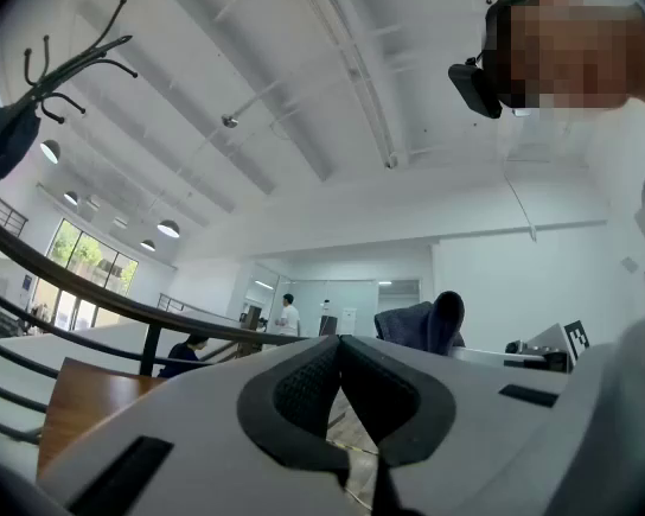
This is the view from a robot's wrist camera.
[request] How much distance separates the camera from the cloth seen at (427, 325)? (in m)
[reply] 0.13 meters
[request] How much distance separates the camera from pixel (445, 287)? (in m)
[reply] 1.94 meters
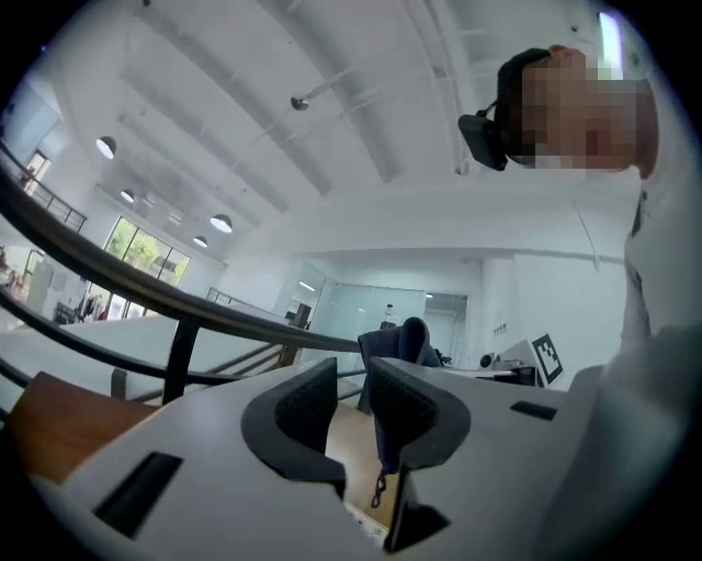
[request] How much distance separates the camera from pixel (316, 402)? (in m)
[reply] 0.07 meters
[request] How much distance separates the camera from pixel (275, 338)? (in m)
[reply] 0.60 meters
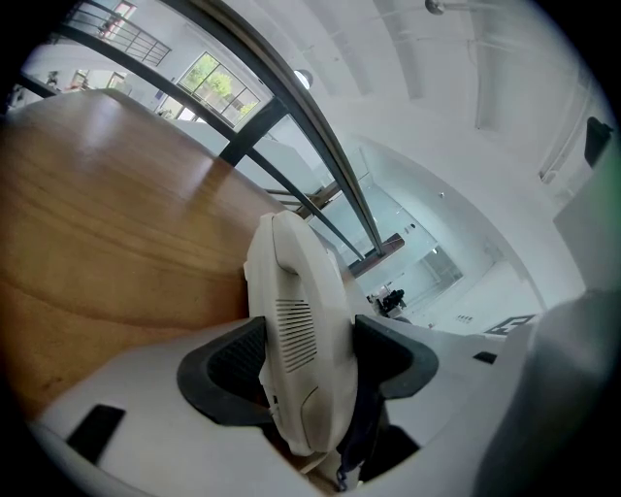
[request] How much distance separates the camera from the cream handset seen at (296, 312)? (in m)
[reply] 0.12 meters
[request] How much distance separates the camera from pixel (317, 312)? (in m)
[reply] 0.10 meters
